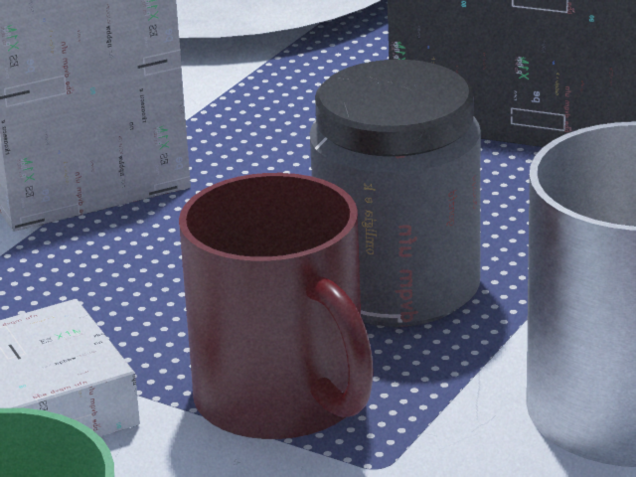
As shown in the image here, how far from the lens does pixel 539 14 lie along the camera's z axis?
107.2 centimetres

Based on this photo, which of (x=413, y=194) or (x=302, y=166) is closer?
(x=413, y=194)

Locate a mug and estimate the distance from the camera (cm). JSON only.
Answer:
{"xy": [274, 305], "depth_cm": 85.9}

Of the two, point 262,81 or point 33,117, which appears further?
point 262,81

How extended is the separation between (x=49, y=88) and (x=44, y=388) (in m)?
0.197

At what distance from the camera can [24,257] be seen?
1.031m

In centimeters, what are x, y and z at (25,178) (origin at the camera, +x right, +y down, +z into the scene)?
(-14.4, -3.0, 104.2)

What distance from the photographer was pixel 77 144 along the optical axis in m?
1.046

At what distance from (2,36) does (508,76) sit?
0.264 metres

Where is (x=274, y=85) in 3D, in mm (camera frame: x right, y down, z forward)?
(-24, -85, 1185)

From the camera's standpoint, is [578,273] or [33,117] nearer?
[578,273]

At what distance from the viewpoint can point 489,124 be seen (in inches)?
43.85

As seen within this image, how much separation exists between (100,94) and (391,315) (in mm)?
193

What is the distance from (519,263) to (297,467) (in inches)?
7.41

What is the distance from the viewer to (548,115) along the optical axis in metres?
1.099

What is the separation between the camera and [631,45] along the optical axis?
3.486 ft

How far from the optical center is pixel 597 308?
0.835m

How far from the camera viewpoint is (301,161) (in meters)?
1.106
